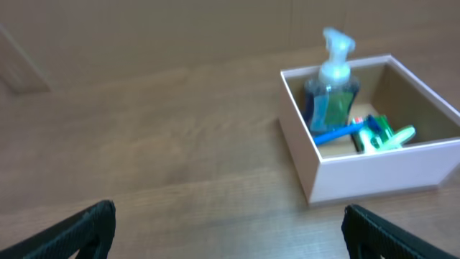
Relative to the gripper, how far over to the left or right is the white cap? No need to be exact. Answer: right: 146 millimeters
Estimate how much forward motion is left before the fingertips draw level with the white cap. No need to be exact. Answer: 260 millimeters
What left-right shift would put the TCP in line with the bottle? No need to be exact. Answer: right: 147 millimeters
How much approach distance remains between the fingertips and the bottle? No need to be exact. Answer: 261 millimeters
